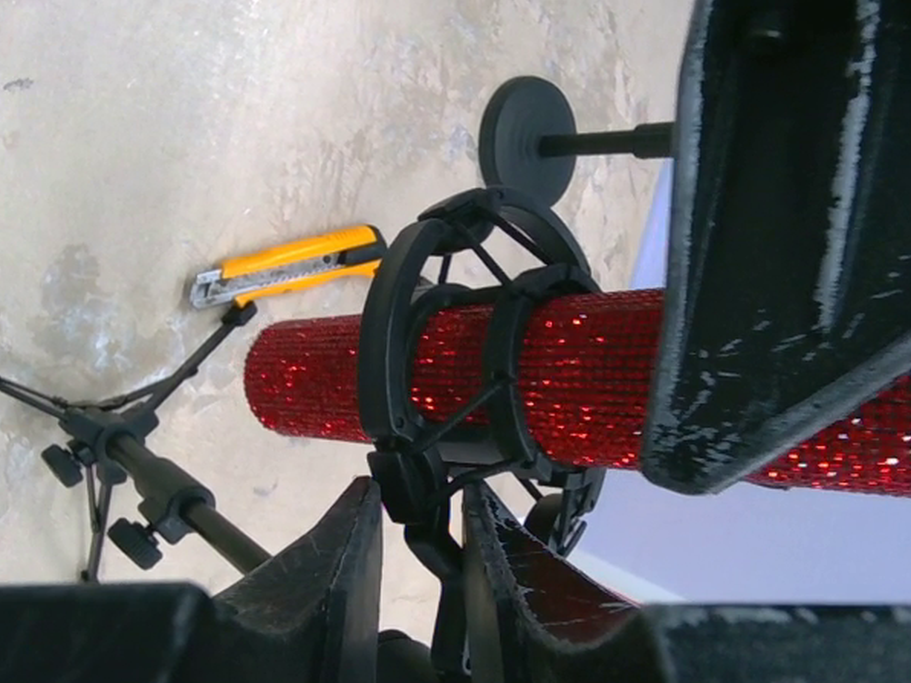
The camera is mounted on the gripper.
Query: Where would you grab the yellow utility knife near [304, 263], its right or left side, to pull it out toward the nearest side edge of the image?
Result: Left
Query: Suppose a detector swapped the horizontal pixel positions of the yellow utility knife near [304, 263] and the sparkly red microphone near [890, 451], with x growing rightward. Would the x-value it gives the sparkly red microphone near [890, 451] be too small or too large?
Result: Too small
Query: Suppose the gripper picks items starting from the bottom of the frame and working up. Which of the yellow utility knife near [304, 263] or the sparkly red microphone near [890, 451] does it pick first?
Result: The sparkly red microphone
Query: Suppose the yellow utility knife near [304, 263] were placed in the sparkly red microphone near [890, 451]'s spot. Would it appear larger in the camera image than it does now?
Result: Yes
